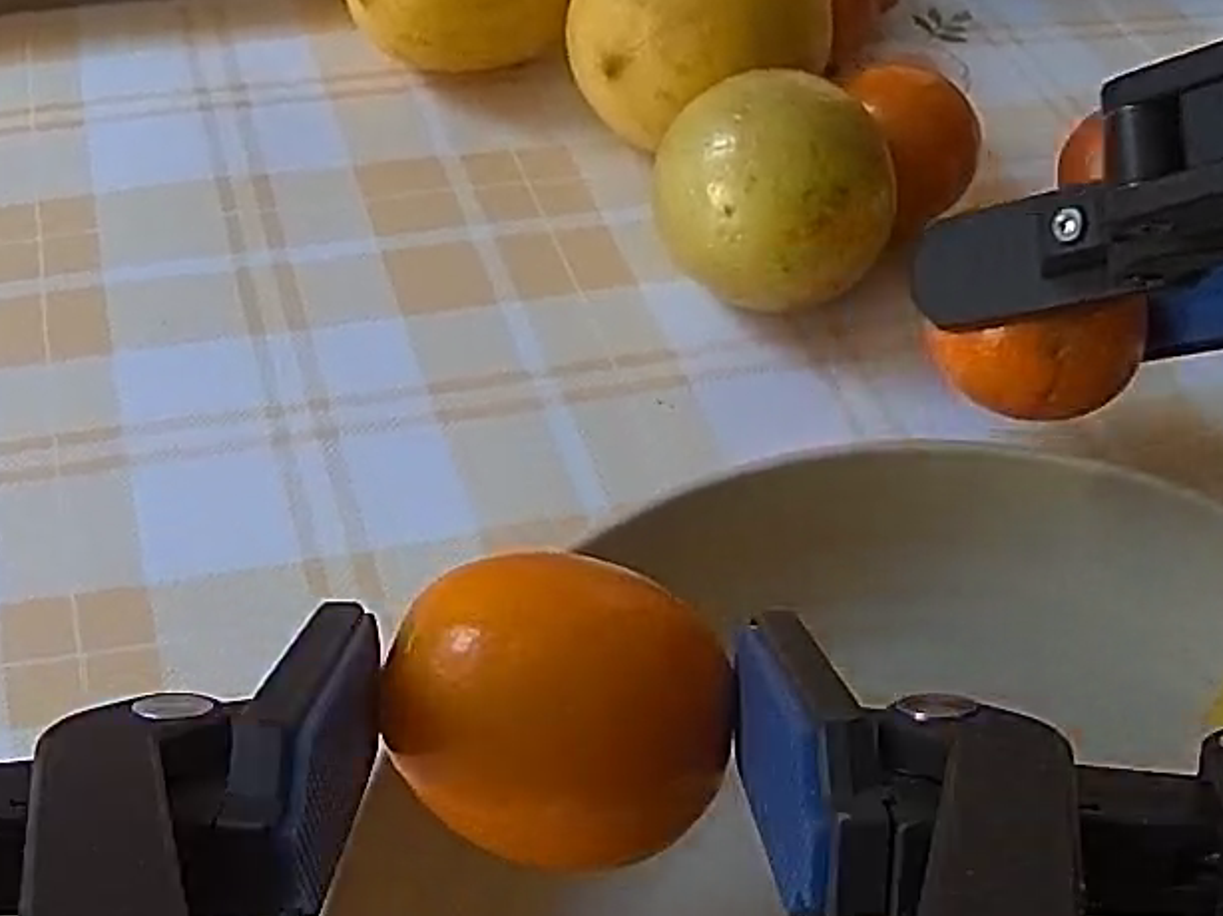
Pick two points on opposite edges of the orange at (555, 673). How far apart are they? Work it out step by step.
Actual span ~ 3.1 cm
Opposite edges: (555, 552), (555, 873)
Span in the image = 873 - 552 = 321 px
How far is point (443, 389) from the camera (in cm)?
27.6
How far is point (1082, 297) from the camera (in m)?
0.209
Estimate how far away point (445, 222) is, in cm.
31.2
